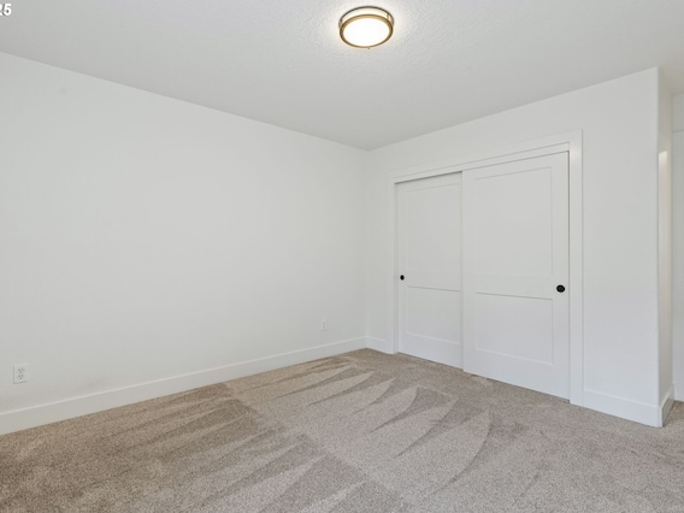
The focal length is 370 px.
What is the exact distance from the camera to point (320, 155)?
4230 millimetres

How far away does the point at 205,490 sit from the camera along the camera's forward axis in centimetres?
182

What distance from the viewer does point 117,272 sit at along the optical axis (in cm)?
287

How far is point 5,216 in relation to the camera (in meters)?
2.44

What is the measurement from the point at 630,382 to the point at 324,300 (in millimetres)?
2805

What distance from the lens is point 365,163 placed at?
4.70 m

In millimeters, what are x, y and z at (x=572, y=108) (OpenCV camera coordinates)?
(1823, -1166, 2927)

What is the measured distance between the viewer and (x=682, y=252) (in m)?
2.99

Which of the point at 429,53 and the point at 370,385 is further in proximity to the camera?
the point at 370,385

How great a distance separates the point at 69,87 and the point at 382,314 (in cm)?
362

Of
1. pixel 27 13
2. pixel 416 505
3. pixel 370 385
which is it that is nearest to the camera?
pixel 416 505

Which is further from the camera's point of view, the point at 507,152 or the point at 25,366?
the point at 507,152

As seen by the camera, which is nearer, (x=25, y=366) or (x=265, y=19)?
(x=265, y=19)

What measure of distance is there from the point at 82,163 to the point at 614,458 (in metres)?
3.96

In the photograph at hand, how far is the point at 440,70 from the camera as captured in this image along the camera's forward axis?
2.62m

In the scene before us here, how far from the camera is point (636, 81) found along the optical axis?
8.59 ft

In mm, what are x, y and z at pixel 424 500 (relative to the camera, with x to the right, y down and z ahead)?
(389, 1148, 1745)

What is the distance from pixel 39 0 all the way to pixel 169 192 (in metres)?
1.44

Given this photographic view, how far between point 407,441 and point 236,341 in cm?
190

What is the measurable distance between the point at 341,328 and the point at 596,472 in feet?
9.24

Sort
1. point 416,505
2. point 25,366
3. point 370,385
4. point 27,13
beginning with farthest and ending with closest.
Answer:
1. point 370,385
2. point 25,366
3. point 27,13
4. point 416,505

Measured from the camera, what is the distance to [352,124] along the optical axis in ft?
12.2

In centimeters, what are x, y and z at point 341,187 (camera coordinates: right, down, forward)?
(-1, -83, 444)
